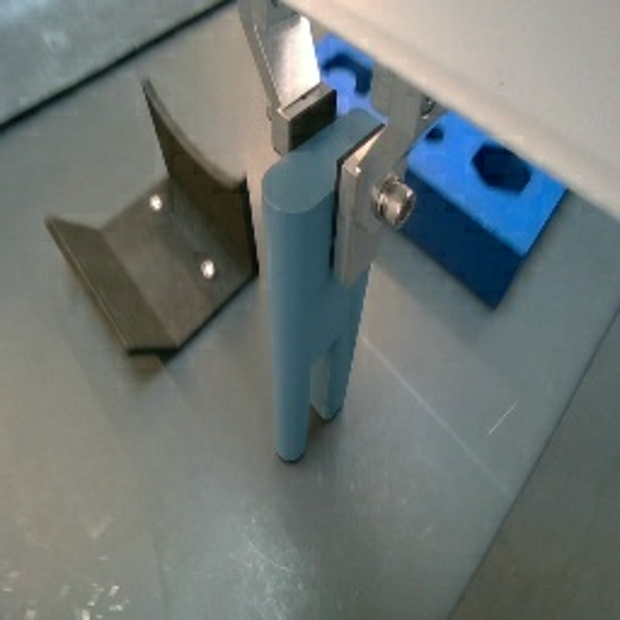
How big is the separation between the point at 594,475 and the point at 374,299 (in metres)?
0.154

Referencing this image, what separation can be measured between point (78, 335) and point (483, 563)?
290mm

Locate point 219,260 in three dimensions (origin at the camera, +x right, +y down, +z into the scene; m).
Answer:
(-0.066, -0.031, 0.299)

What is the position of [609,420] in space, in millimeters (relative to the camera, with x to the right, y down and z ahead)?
(179, 47, 220)

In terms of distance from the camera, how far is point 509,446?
24.0 cm

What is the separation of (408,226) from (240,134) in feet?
0.590

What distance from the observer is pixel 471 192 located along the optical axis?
26.5 centimetres

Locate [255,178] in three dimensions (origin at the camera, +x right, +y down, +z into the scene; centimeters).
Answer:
(-4.3, -9.2, 34.7)

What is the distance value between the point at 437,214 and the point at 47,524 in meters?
0.298

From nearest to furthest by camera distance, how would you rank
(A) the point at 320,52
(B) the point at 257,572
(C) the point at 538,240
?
(B) the point at 257,572 < (C) the point at 538,240 < (A) the point at 320,52

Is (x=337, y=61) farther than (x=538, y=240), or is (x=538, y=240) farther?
(x=337, y=61)

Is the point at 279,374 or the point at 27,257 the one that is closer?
the point at 279,374

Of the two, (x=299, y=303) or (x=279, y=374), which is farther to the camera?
(x=279, y=374)

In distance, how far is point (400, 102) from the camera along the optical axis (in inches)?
3.79

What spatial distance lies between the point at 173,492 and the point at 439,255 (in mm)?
229

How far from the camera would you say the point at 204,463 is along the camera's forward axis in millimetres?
239

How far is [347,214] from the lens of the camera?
118mm

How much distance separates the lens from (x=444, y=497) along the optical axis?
0.228m

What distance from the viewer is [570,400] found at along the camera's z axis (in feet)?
0.826

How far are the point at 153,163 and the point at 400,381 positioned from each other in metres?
0.271

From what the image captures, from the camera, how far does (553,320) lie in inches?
10.97

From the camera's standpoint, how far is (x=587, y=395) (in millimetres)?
239

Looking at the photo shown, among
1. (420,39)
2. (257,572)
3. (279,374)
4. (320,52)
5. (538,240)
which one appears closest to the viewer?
(420,39)
